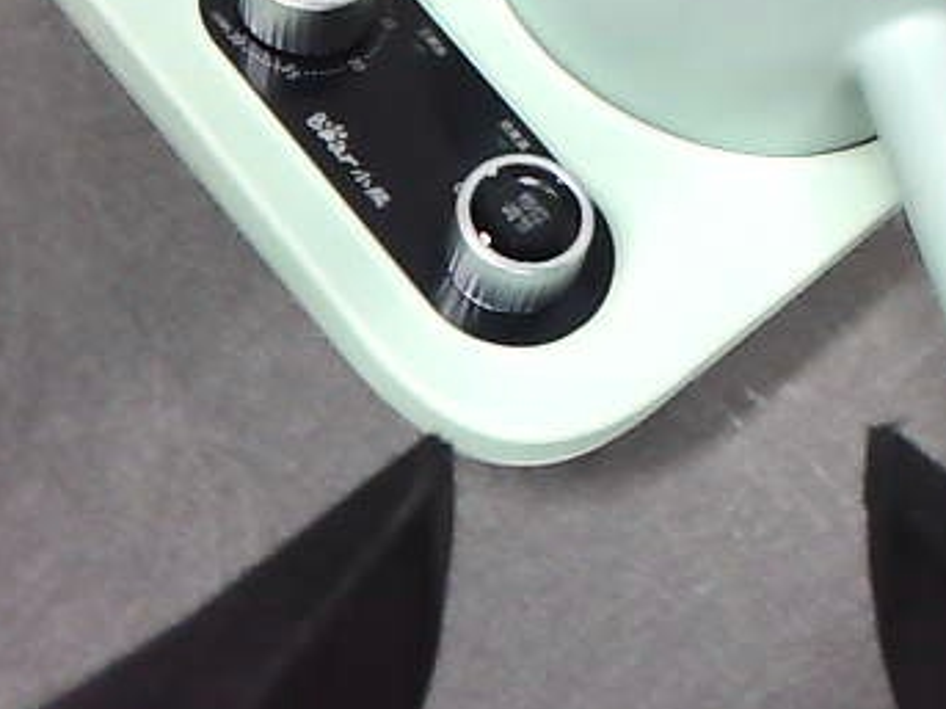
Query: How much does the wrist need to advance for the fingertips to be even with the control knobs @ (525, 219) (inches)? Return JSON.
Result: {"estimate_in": 6.4}
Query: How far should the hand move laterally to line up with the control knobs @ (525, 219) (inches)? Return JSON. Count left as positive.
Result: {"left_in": 1.2}
